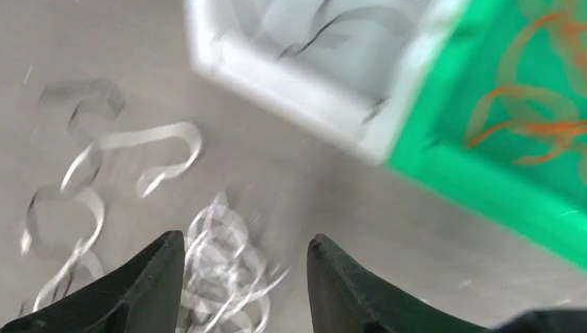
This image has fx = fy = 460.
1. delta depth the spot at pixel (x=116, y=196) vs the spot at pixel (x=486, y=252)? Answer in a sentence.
It's 60 millimeters farther away.
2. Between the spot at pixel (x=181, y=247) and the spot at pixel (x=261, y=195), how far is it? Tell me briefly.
Somewhere around 141 millimeters.
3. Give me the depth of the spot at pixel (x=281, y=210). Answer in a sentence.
The spot at pixel (x=281, y=210) sits about 273 millimeters away.
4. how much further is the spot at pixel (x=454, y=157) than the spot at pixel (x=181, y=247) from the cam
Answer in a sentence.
That's about 71 millimeters.
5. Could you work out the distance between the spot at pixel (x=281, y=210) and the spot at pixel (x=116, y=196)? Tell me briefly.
~119 millimeters
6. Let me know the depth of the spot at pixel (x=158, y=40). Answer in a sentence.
The spot at pixel (x=158, y=40) sits about 300 millimeters away.
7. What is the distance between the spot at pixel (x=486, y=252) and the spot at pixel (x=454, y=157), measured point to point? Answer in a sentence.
The distance is about 68 millimeters.
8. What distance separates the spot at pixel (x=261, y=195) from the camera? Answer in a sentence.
The depth is 276 millimeters.
